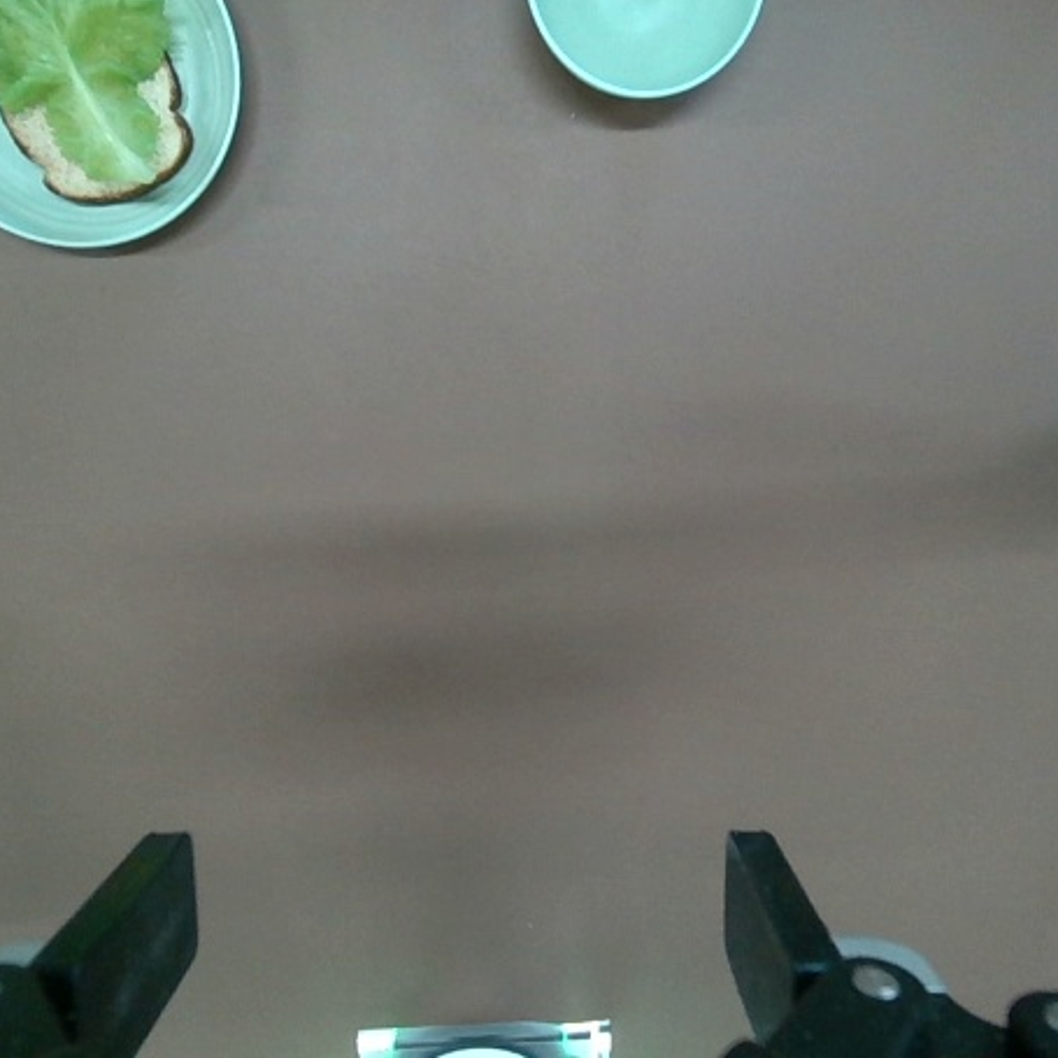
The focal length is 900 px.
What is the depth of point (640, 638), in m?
0.630
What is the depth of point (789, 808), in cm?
66.5
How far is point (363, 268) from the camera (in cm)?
56.8
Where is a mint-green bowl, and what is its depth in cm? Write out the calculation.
Position in the image: (642, 17)
Edges: (535, 19), (756, 19)
Span in pixels = 756 - 535 = 221 px
Actual span ≈ 12.4 cm
Depth = focal length · actual span / span in pixels = 900 · 12.4 / 221 = 50.5 cm
